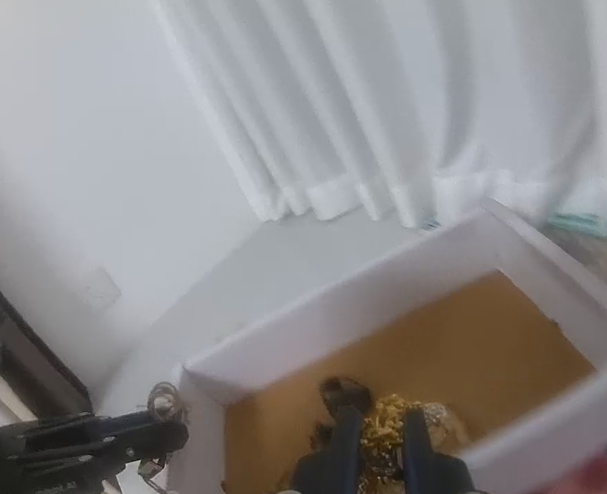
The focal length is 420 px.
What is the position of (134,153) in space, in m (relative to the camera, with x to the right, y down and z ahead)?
(-0.409, -0.230, 0.940)

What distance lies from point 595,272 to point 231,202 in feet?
2.86

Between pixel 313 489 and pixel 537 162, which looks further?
pixel 537 162

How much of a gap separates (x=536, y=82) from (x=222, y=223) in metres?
0.83

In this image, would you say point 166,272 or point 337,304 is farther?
point 166,272

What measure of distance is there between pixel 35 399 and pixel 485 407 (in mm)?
832

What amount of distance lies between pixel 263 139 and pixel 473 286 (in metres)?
0.61

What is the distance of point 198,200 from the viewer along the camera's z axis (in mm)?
1043

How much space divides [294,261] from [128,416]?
25.18 inches

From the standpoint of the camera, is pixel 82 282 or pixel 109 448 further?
pixel 82 282

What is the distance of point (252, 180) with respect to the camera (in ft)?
3.46

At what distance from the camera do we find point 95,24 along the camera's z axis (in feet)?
2.70

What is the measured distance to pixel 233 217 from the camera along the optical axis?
3.613 feet

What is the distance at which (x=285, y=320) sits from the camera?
52.9 centimetres

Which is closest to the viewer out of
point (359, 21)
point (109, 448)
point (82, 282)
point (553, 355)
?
point (109, 448)

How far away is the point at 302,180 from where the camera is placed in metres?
0.92

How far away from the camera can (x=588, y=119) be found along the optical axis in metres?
0.41

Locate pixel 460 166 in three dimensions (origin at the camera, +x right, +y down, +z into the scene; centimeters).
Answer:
(22.8, -12.5, 59.1)

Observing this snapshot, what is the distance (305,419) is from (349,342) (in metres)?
0.12

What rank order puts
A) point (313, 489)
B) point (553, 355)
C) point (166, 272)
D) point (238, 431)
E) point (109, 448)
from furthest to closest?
point (166, 272), point (238, 431), point (553, 355), point (109, 448), point (313, 489)

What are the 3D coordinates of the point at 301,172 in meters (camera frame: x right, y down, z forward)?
(-0.007, -0.161, 0.903)

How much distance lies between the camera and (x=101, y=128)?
2.904ft

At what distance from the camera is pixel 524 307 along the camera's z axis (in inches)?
17.40
